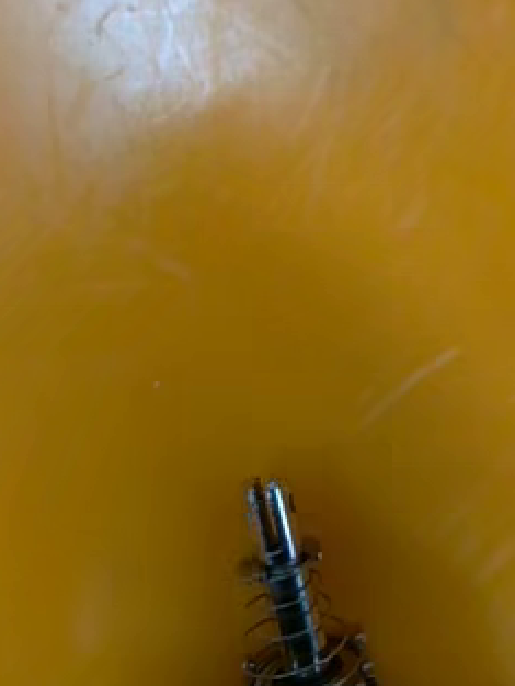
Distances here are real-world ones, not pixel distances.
Between the point at <382, 58> and the point at <408, 575>, the distance is 62 millimeters.
The point at <154, 340> is at a depth of 101 millimeters.
The range from the camera to the point at <382, 58> is 97 millimeters.
